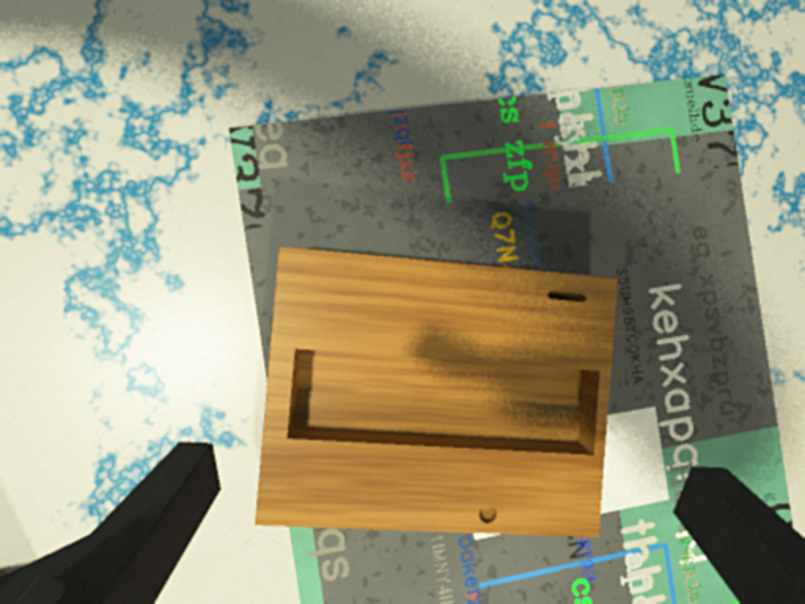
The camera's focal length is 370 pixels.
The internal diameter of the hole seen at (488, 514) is 1.0 cm.
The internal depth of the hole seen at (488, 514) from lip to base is 0.4 cm.
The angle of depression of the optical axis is 85°.
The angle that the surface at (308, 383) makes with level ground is 0°.
